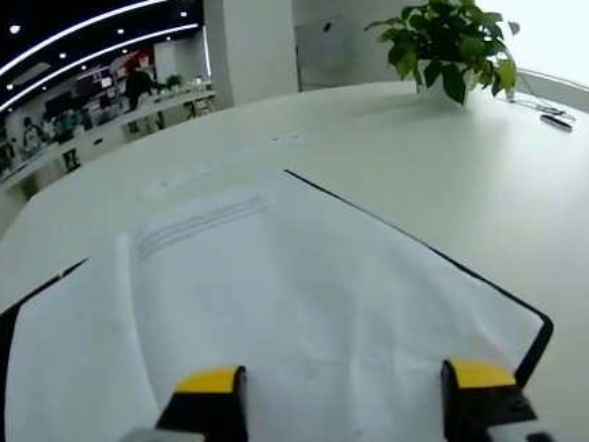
what's the real distance the spot at pixel 460,114 to the paper near 289,263
They're about 59.8 cm apart.

Report the point-to-point distance between the spot at pixel 192,389 and the spot at pixel 444,327.
Approximately 11.7 cm.

For the paper near 289,263 and the spot at pixel 464,14, which is farther from the camera?
The spot at pixel 464,14, by depth.

the depth at the spot at pixel 325,222?
Maybe 22.4 cm.

Find the real distance, not the image one, between the spot at pixel 464,14 and the spot at pixel 227,392.
Somewhere around 84.0 cm.

Out of the spot at pixel 460,114 and the spot at pixel 192,389, which is closer in?
The spot at pixel 192,389, it seems.

Camera-to-spot at pixel 227,392 range?
It's roughly 8.3 cm from the lens.

